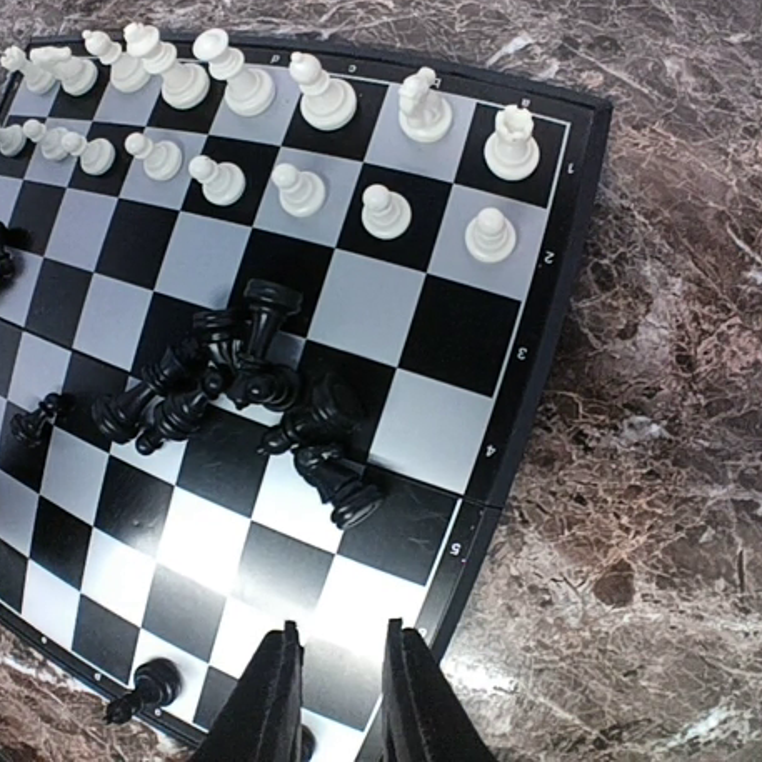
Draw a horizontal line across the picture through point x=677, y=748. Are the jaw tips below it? no
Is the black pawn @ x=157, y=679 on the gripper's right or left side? left
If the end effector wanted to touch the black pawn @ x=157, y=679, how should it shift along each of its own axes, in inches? left 2.8 inches, down 4.2 inches and forward 2.3 inches
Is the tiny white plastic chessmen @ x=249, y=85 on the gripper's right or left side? left
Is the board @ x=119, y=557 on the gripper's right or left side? left
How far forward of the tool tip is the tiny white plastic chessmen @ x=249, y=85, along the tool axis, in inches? 5.9 inches
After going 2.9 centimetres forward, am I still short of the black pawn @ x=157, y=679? yes
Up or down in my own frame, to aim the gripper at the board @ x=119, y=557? down
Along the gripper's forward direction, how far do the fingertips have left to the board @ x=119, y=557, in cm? 8.9 centimetres
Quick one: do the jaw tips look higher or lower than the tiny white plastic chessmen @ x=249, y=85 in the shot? lower
